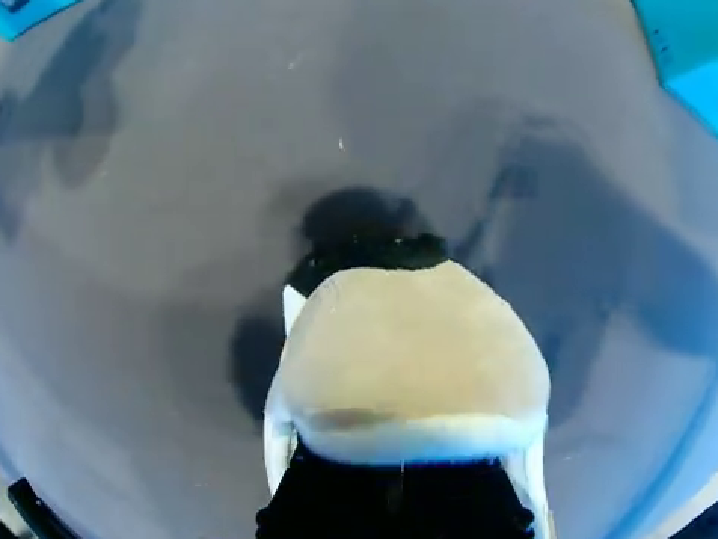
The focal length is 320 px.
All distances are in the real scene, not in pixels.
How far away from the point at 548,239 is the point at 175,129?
22.1 cm

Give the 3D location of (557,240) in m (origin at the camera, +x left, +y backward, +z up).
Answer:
(-0.115, -0.159, 0.015)

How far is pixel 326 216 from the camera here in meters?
0.151

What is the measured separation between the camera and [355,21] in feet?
0.471

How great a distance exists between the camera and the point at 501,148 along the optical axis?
0.505 feet

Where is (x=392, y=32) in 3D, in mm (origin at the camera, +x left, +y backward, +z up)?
(-16, -146, 136)

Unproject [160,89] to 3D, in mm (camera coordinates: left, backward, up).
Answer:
(122, -139, 101)

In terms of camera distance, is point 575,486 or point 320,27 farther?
point 575,486

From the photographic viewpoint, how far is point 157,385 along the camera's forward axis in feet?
0.494

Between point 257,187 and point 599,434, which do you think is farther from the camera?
point 599,434

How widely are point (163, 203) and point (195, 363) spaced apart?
0.282 ft

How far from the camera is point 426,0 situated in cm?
14.5

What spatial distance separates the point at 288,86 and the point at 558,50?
0.618 ft

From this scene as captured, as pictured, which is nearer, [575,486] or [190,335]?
[190,335]

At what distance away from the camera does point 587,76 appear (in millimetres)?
155

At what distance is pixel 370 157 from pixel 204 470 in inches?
8.34

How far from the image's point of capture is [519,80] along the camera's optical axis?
0.152 m

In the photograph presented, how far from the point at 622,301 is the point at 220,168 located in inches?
10.48

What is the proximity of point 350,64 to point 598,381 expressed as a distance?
261 mm

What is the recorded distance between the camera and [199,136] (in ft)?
0.470

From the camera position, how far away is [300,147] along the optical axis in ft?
0.484
